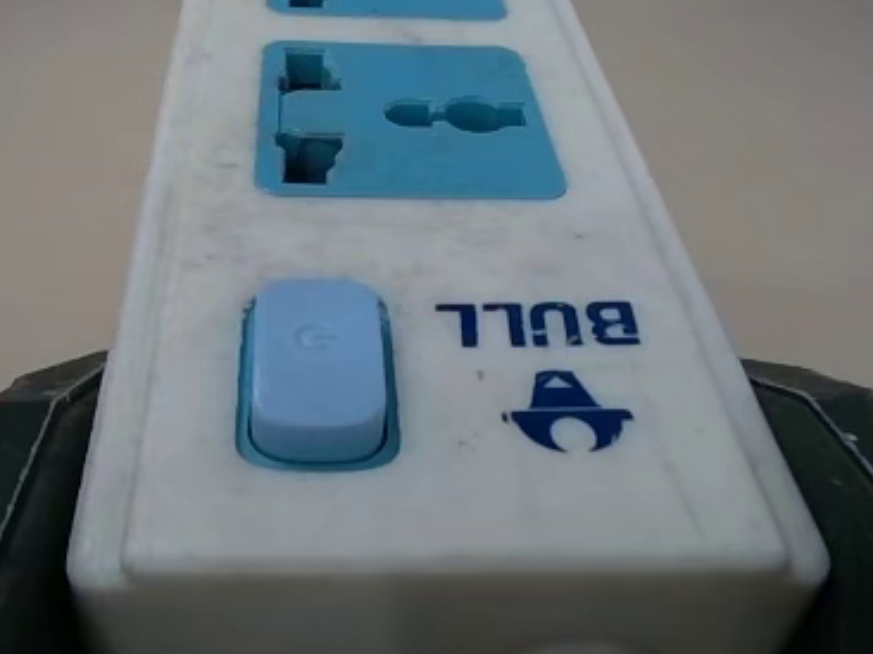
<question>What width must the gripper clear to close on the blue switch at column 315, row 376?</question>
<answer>1.0 centimeters</answer>
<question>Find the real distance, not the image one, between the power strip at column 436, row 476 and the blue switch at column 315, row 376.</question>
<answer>1.1 centimeters</answer>
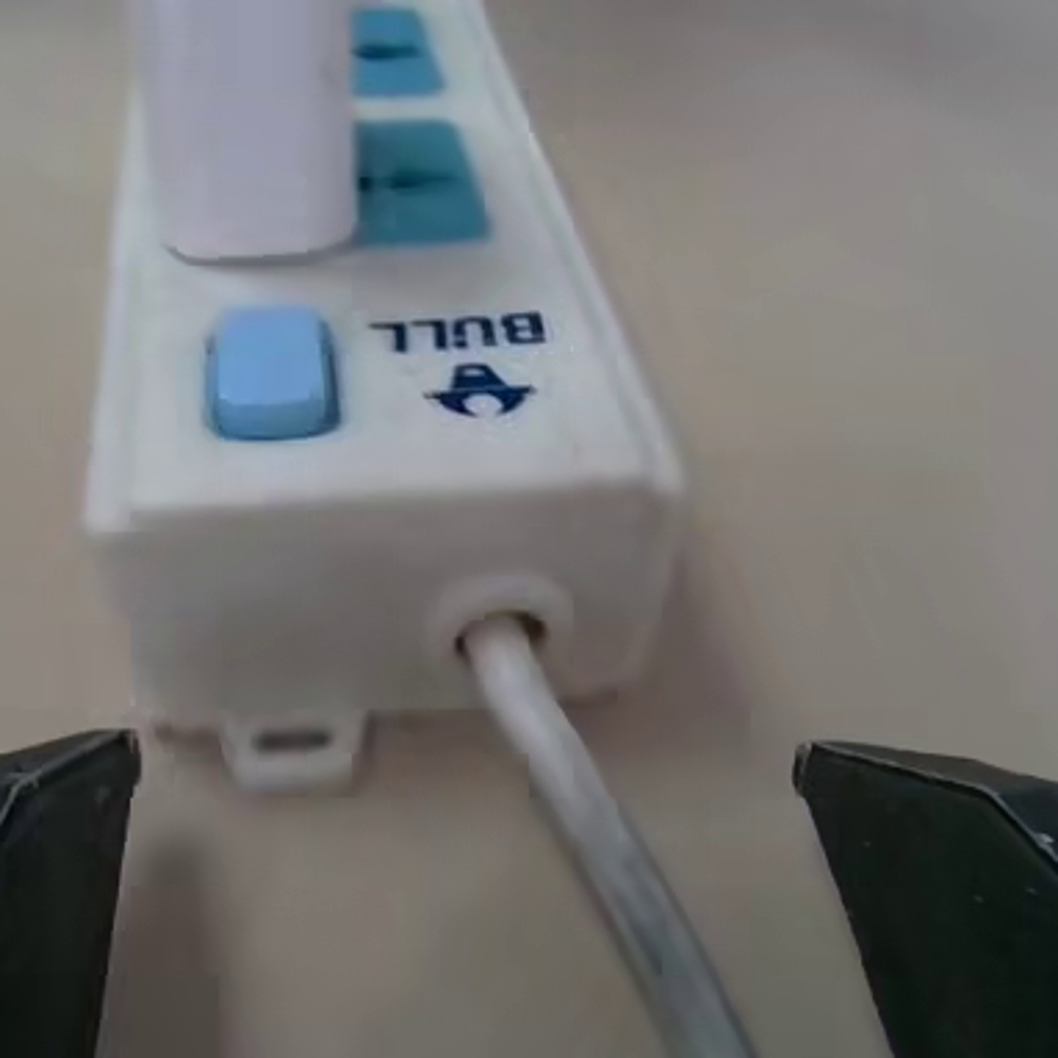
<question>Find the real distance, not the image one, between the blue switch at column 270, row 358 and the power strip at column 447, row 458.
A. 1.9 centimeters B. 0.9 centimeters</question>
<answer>A</answer>
